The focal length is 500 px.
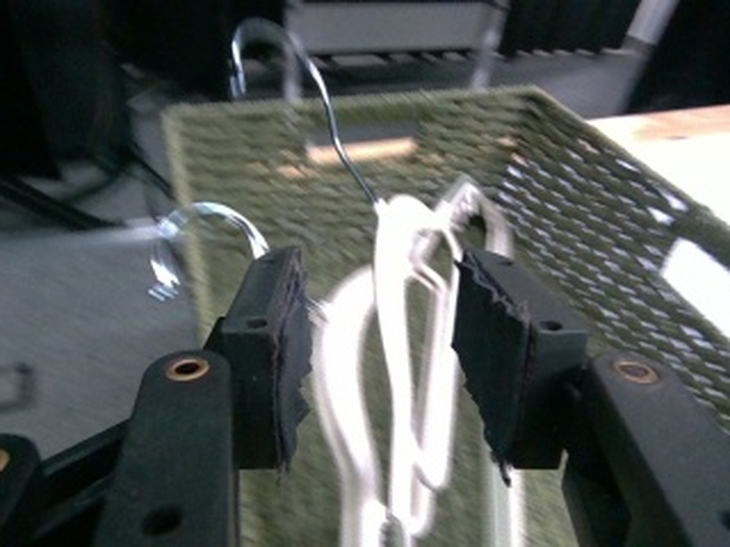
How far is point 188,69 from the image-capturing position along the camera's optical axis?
164.8 centimetres

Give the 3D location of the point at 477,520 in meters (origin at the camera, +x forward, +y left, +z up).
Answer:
(0.256, -0.057, -0.127)

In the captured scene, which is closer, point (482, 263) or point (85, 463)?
point (85, 463)

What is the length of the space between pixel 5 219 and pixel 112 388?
668mm

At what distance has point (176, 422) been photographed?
6.0 cm

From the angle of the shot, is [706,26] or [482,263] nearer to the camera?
[482,263]

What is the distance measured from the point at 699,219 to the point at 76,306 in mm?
1221

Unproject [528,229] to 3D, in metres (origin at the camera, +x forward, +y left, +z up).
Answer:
(0.392, -0.126, 0.034)

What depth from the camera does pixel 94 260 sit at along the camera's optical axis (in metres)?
1.238

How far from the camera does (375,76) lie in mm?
2215

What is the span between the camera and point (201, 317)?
17.8 centimetres

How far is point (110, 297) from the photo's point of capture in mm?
1163

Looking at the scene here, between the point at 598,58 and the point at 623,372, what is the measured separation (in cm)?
312.0

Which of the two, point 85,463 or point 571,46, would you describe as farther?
point 571,46

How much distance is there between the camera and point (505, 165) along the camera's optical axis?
0.399 metres

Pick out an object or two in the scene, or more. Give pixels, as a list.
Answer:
- hangers [411, 343]

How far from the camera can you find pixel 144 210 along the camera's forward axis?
1408mm

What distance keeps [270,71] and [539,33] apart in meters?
1.369
